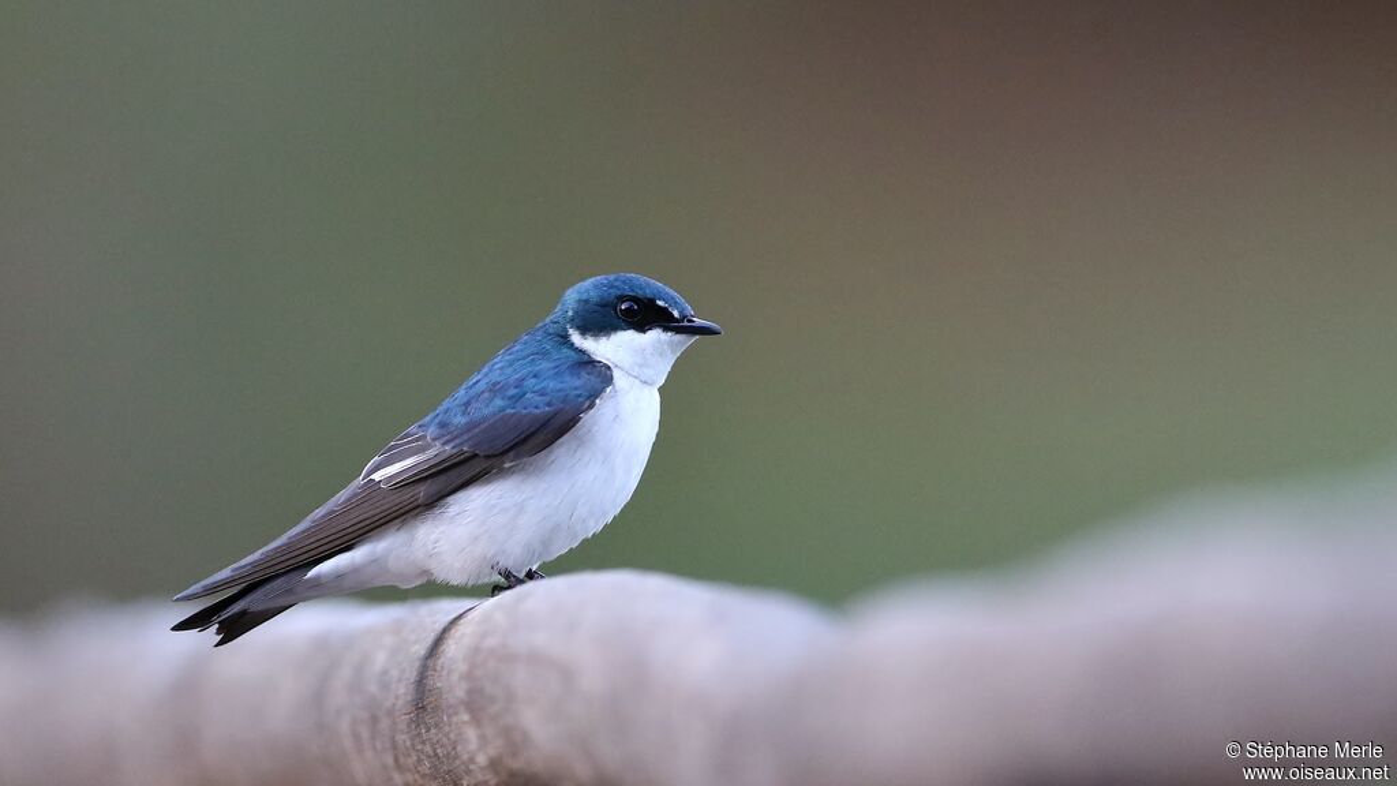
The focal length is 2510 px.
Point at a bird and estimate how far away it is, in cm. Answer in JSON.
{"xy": [486, 466], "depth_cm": 50.2}
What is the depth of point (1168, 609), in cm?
28.7
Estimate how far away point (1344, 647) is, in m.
0.276
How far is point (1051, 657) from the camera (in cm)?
29.3
